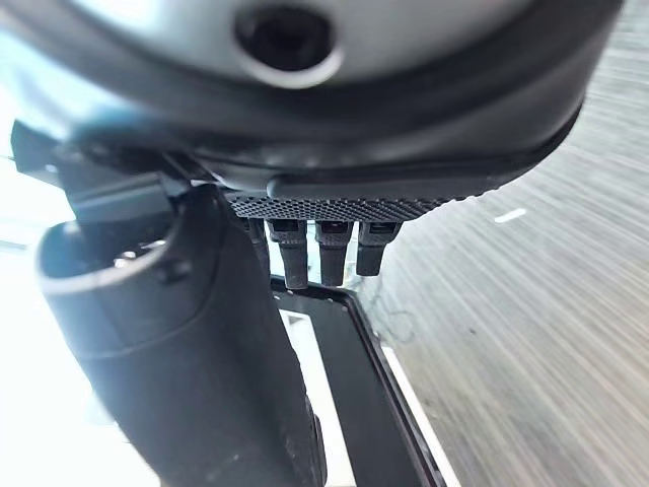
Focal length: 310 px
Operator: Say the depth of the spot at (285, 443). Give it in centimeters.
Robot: Roughly 7.2 cm
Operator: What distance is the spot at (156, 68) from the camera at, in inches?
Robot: Roughly 1.8 in
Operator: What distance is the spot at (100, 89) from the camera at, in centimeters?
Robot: Roughly 4.7 cm
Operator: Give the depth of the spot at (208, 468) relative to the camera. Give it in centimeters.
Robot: Roughly 6.0 cm
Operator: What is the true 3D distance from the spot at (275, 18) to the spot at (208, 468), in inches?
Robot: Roughly 3.1 in
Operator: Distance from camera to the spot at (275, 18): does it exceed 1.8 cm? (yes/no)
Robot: Yes
